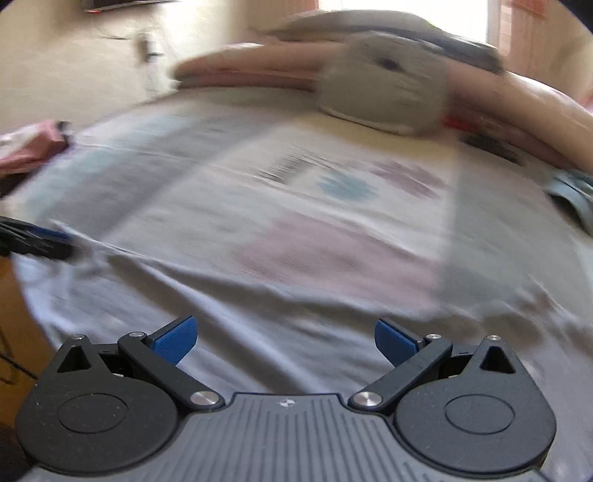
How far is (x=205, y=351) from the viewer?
17.9 cm

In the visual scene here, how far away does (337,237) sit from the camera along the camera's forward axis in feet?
0.89

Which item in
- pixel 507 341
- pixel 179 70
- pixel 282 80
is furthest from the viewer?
pixel 179 70

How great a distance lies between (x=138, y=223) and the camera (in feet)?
0.98

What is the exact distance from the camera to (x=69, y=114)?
106.1 cm

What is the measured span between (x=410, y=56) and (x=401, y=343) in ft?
2.30

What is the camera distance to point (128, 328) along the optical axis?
19.3cm

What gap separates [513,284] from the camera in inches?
8.31

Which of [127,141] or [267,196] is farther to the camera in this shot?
[127,141]

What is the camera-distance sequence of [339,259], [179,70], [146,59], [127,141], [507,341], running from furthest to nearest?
1. [146,59]
2. [179,70]
3. [127,141]
4. [339,259]
5. [507,341]

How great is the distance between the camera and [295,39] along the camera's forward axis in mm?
781

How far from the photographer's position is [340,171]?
37.7cm

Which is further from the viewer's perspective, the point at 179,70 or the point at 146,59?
the point at 146,59

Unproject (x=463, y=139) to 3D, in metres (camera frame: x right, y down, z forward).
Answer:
(0.410, -0.267, 0.507)

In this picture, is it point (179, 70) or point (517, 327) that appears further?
point (179, 70)

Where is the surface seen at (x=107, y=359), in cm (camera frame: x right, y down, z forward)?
(-6.0, 3.5, 7.3)

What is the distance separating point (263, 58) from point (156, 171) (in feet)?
2.35

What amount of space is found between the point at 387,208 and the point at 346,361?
0.20 m

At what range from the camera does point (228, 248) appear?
0.862ft

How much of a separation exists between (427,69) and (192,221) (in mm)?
614

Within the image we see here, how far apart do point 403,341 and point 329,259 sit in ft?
0.50

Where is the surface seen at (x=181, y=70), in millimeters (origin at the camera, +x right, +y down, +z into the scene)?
(-507, -879, 1032)

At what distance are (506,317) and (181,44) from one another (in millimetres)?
2265
